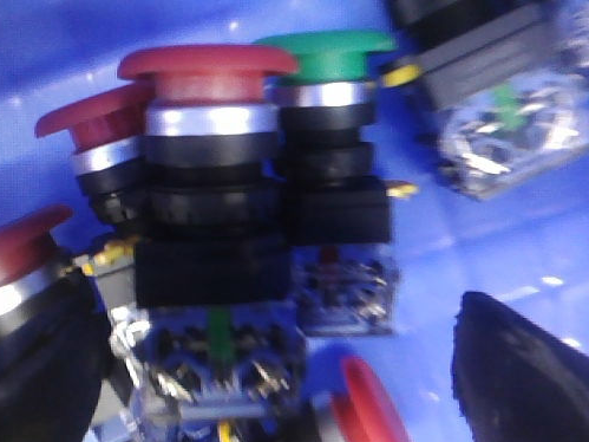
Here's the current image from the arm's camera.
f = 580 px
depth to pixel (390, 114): 171 mm
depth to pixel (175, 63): 110 mm
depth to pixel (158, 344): 122 mm
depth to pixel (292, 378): 124 mm
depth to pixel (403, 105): 169 mm
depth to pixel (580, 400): 74 mm
